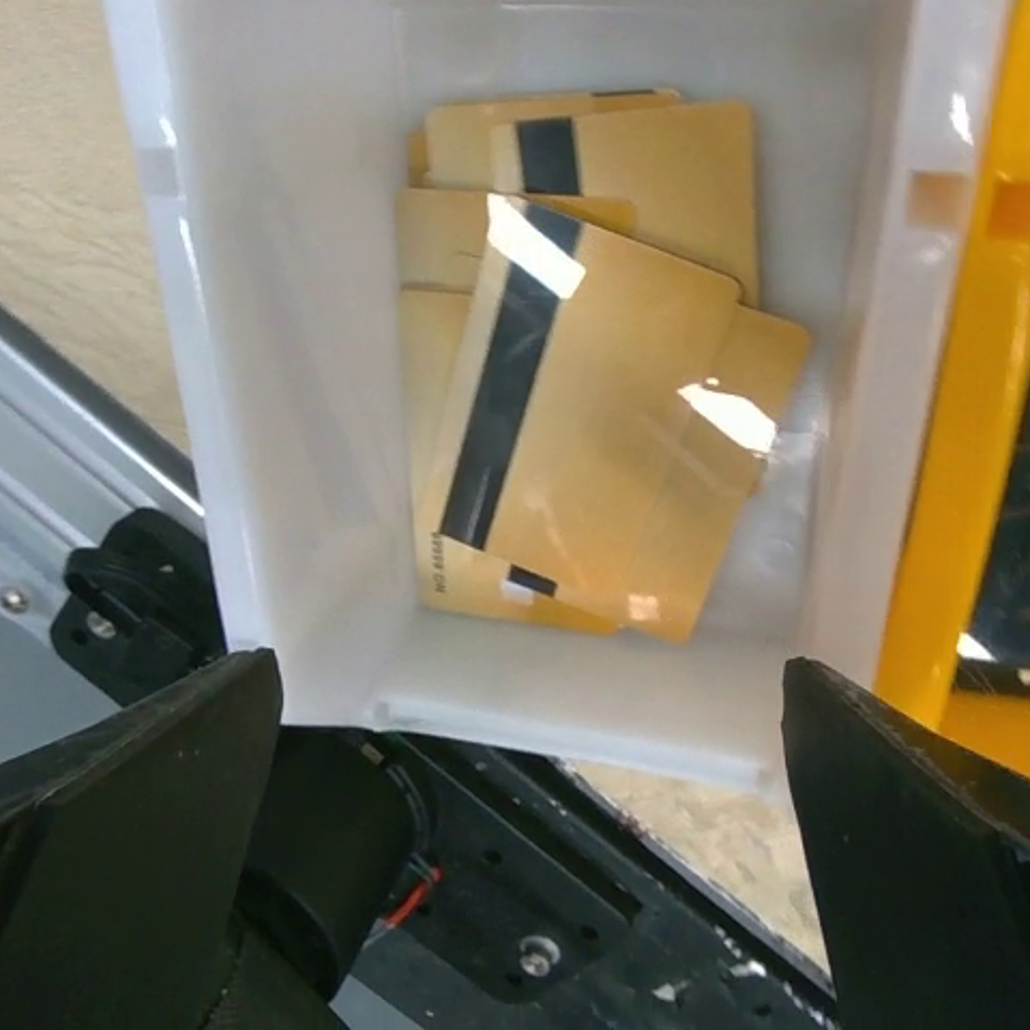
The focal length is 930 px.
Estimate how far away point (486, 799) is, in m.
0.283
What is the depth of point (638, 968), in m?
0.305
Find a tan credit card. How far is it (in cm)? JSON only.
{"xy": [659, 155], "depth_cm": 18.7}
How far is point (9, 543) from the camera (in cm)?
28.8
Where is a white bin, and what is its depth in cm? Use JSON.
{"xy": [280, 91], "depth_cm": 16.0}
